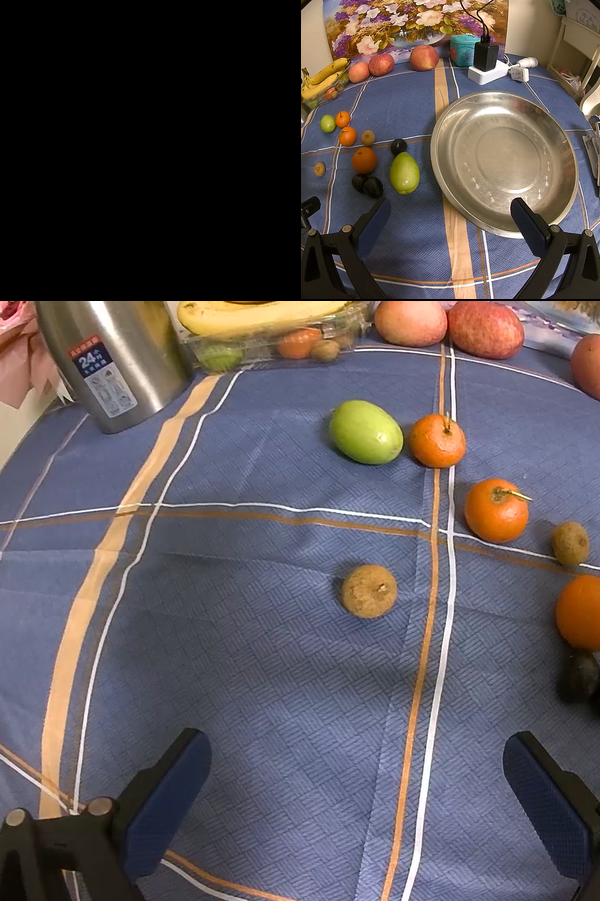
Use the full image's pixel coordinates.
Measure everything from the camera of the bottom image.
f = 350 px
farther from camera: the cloth at column 263, row 683 or the spot at column 396, row 379?
Answer:
spot at column 396, row 379
The spot at column 598, row 697 is it farther from camera than the spot at column 348, row 456? Return a boolean.
Answer:
False
Give me the range from the camera to the spot at column 202, row 817. In meters, please. Round it. Leave out the unit.
Answer:
0.15
Where along the depth axis is the spot at column 574, row 704, counting from the camera? In meters, please. Round it. Leave out the unit.
Answer:
0.13
I'd like the distance from the camera to the spot at column 447, row 704. In meters, please. Round it. Leave out the unit.
Answer:
0.15
